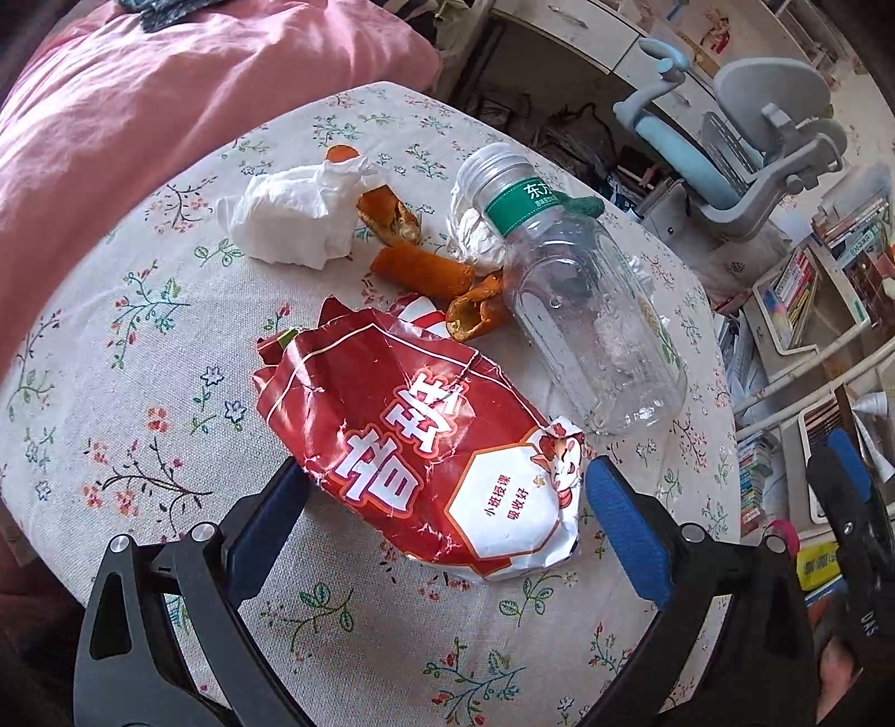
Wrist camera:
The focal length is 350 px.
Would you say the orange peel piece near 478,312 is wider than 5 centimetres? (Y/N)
N
